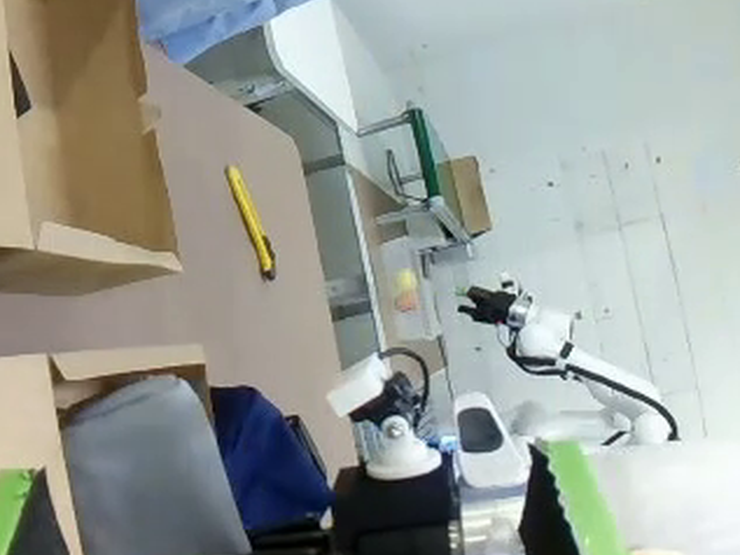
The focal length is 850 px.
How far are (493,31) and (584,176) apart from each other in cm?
81.8

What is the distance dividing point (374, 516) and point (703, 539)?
0.175 meters

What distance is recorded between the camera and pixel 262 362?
0.921m

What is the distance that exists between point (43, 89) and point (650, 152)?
138.40 inches

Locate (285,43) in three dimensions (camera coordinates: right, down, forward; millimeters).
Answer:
(-149, -427, 1497)

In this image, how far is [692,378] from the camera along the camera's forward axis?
3.582 m

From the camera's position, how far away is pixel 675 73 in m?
3.726

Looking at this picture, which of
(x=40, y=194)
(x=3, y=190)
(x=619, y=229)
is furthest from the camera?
(x=619, y=229)

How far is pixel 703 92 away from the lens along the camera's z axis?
3688 mm

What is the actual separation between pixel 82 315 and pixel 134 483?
0.167 meters

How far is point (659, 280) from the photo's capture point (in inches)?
143.85

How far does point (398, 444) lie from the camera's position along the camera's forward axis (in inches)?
17.21

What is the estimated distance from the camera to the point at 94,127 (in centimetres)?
58.3

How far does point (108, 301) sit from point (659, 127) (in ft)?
11.595

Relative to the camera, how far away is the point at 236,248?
92.1cm

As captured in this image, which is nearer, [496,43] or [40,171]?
[40,171]

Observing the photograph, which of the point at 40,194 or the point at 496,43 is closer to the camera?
the point at 40,194

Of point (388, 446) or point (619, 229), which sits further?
point (619, 229)

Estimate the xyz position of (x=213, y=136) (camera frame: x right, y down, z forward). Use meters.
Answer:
(-0.173, -0.157, 0.921)

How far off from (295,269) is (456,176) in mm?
1804

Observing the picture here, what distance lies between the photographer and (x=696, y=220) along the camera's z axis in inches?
143.31

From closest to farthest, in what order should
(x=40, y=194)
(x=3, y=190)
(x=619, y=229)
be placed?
(x=3, y=190) < (x=40, y=194) < (x=619, y=229)

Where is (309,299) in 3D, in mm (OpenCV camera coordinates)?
(-82, 31, 1154)
